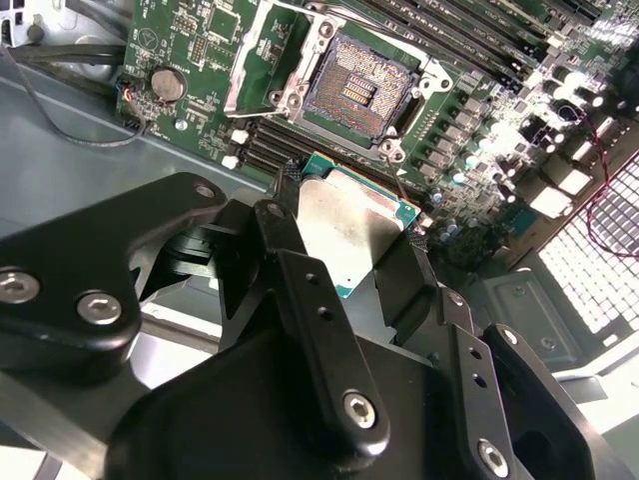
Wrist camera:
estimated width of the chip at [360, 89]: 58 millimetres.
